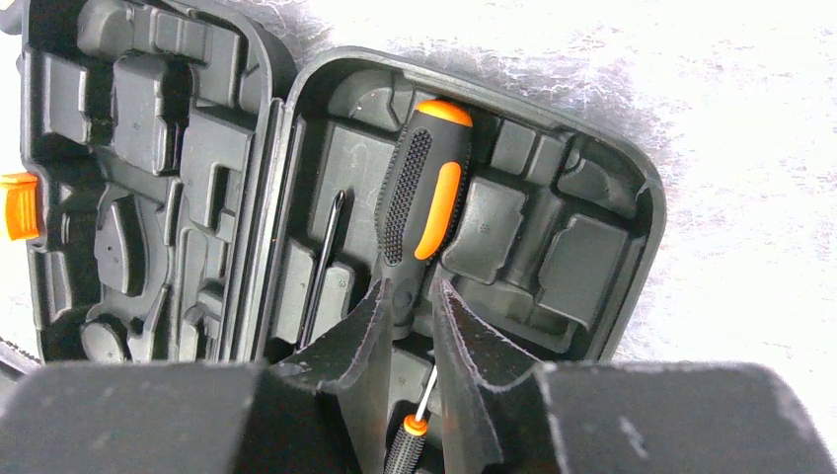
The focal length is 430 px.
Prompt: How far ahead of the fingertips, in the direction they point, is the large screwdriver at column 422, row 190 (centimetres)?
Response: Around 3.3 cm forward.

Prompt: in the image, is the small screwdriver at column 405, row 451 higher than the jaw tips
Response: No.

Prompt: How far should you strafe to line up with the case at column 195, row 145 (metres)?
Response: Best guess: 0.100 m left.

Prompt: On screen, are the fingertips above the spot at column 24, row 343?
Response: Yes.

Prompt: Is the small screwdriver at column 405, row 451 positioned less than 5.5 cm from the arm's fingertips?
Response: no

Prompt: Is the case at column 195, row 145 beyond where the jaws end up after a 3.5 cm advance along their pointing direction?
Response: yes

